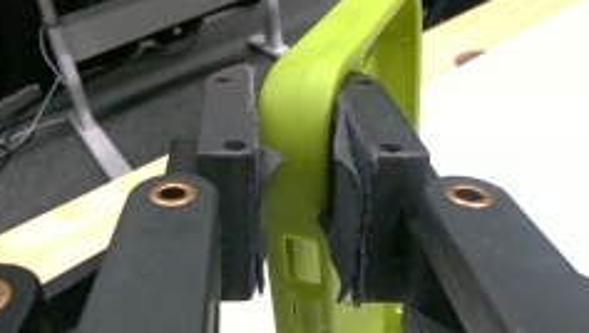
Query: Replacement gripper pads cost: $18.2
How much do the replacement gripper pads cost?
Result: The replacement gripper pads cost $18.2.
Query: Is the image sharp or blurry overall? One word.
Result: Blurry
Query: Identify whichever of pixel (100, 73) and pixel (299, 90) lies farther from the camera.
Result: pixel (100, 73)
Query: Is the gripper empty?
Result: No, it's holding something.
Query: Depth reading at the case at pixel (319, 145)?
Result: roughly 101 millimetres
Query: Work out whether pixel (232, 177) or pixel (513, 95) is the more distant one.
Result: pixel (513, 95)
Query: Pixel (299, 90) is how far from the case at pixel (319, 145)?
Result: roughly 11 millimetres
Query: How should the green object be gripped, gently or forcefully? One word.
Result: Gently
